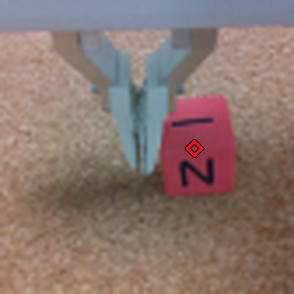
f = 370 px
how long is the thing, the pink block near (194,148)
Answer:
4.6 centimetres
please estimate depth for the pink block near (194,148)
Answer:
16.5 centimetres
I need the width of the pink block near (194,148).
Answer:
3.1 centimetres
